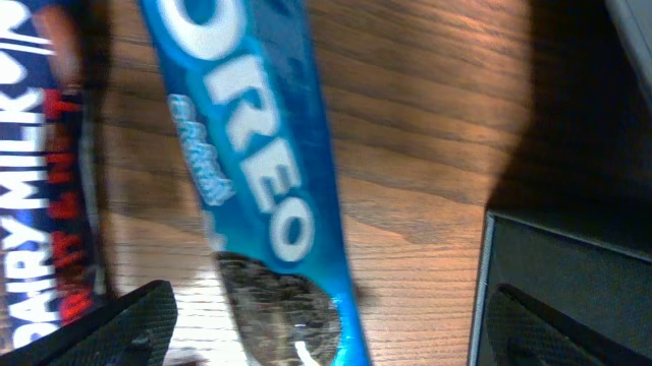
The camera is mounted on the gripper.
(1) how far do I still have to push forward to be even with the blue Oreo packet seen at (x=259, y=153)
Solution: 1 cm
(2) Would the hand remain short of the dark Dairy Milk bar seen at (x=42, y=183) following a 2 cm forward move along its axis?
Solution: no
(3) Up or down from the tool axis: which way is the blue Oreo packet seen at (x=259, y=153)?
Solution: up
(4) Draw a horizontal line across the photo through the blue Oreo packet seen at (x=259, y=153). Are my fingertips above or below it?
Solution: below
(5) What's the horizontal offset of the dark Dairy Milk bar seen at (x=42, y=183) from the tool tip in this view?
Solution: left by 8 cm
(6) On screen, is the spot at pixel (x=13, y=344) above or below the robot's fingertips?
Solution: below
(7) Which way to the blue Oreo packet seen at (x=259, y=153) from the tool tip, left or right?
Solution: left
